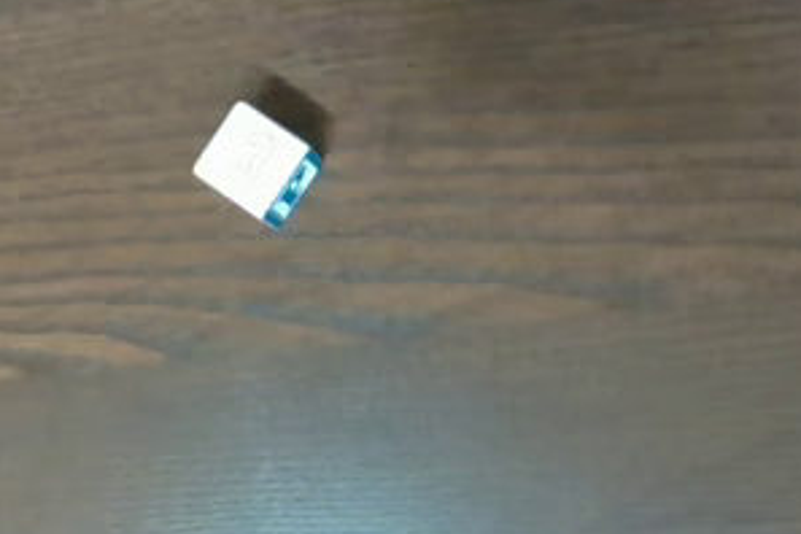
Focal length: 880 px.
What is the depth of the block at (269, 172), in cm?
30.2
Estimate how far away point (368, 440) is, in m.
0.32
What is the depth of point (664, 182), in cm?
29.8
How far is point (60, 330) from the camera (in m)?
0.34
